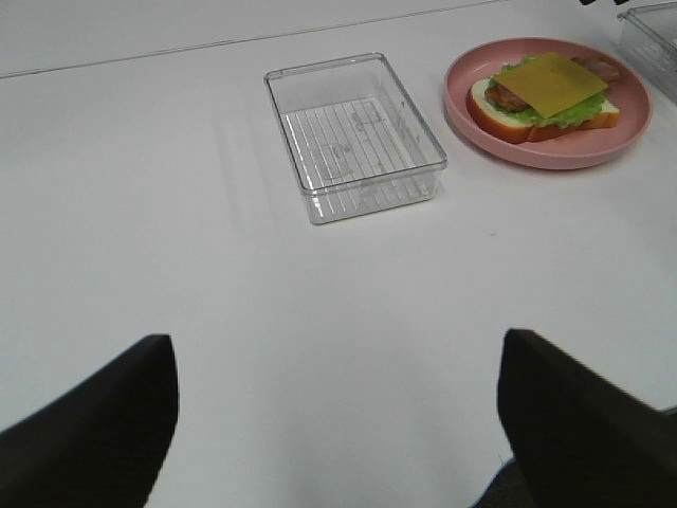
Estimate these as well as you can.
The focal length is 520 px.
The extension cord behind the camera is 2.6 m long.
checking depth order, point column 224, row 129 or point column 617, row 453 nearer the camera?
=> Point column 617, row 453
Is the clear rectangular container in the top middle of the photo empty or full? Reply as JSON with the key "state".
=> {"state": "empty"}
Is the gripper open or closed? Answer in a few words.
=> It is open.
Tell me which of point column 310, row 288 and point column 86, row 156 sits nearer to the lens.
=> Point column 310, row 288
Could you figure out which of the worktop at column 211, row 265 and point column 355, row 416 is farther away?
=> The worktop at column 211, row 265
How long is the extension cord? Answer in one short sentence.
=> The extension cord is 2.6 m long.
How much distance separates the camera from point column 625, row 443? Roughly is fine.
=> 3 inches
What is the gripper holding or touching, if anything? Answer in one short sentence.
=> The gripper isn't holding anything.
